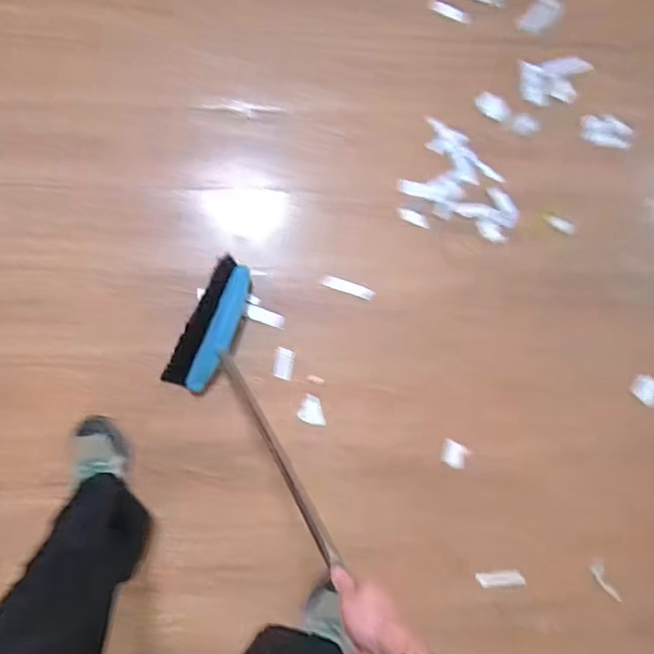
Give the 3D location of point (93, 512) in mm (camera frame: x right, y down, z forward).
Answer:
(-369, 293, 882)

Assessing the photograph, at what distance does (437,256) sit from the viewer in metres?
1.151

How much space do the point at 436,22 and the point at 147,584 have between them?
1.216m

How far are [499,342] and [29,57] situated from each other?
107.8 centimetres

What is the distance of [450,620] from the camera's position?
1.095m

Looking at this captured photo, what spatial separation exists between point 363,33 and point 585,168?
56.4 centimetres

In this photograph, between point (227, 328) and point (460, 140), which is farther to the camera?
point (460, 140)

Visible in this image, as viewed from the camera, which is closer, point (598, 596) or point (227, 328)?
point (227, 328)

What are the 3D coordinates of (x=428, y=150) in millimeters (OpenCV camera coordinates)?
(209, -365, 1151)

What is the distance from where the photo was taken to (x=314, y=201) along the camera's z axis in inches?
44.55

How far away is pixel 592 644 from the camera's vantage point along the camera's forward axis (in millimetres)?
1187

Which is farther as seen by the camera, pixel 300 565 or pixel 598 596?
pixel 598 596

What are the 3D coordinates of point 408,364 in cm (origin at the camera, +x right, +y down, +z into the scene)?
(16.3, 7.5, 110.9)

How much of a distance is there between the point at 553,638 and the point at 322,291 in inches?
34.81

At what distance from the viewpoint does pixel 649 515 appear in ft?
3.975

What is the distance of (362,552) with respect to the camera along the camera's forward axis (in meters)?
1.084

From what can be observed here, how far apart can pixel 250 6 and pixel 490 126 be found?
548 millimetres

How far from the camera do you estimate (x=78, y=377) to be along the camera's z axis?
1093 millimetres

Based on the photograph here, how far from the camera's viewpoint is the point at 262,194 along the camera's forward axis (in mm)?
1134

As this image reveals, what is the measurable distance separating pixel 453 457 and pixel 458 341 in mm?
237

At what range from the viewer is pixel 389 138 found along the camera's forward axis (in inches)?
44.30
